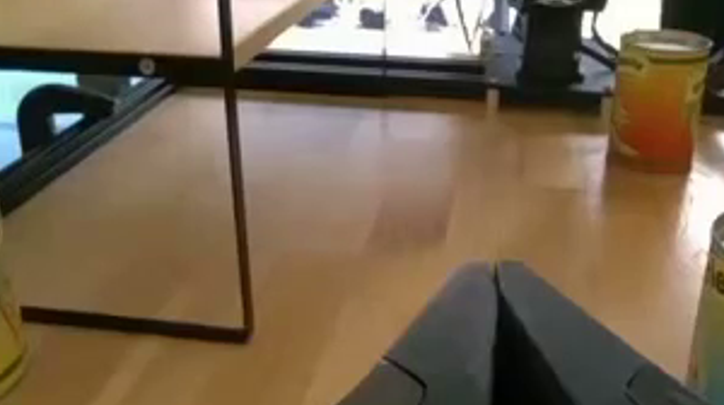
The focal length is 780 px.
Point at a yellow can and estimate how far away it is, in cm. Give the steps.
Position in the image: (662, 56)
Opposite edges: (645, 168), (668, 30)
Size in pixels = sqrt((668 - 645)**2 + (168 - 30)**2) = 140 px
Physical size ~ 10.6 cm
Distance from the camera = focal length * physical size / size in pixels = 780 * 10.6 / 140 = 59.1 cm
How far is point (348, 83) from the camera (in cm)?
76.6
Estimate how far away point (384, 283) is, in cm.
45.0
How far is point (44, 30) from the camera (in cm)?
37.4
